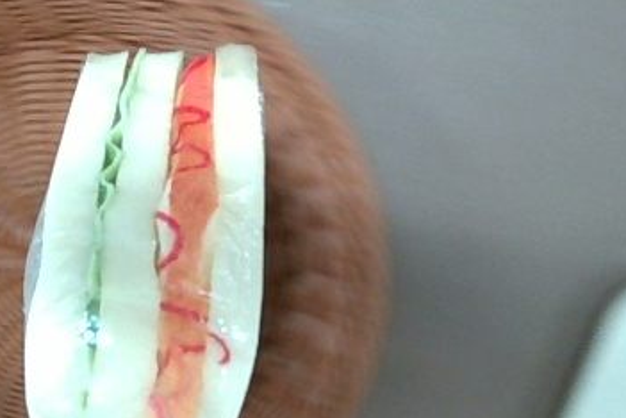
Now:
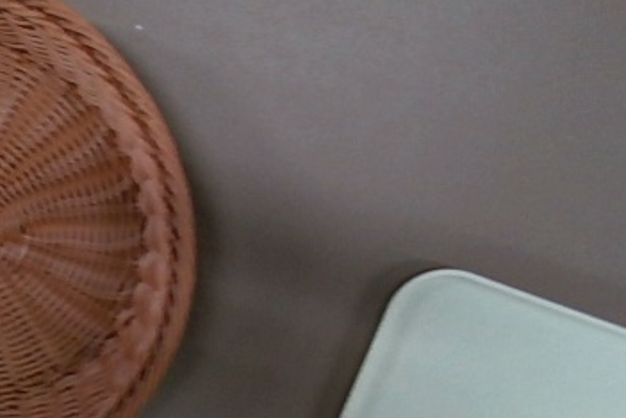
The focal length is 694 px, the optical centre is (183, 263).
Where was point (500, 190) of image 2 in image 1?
out of view
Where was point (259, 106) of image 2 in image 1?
[431, 89]
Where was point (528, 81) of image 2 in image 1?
out of view
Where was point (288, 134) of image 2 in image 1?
[468, 122]
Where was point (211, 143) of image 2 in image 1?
[371, 139]
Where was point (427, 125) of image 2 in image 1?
out of view
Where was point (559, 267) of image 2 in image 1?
out of view
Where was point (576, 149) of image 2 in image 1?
out of view
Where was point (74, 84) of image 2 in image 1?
hidden
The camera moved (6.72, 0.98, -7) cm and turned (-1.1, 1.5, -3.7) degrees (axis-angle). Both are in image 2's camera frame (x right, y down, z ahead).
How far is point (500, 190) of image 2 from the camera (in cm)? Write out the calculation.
Same point in image 1: out of view, so can't triangulate
Depth ≈ 37.3 cm
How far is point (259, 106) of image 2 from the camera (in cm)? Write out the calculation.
Same point in image 1: (431, 89)
Lens distortion: small
Corrected for the turn = (431, 89) rotated by (1.1, -1.5, 3.7) degrees = (423, 92)
Shift in x = 423 - 259 = 164 px
Pixels from centre = 423 - 183 = 240 px
Depth = (focal length × move right - pixels from centre × move ahead) / shift = (694 × 6.72 - 240 × (-7)) / 164 = (4663.68 - (-1680)) / 164 = 6343.68 / 164 = 38.7 cm
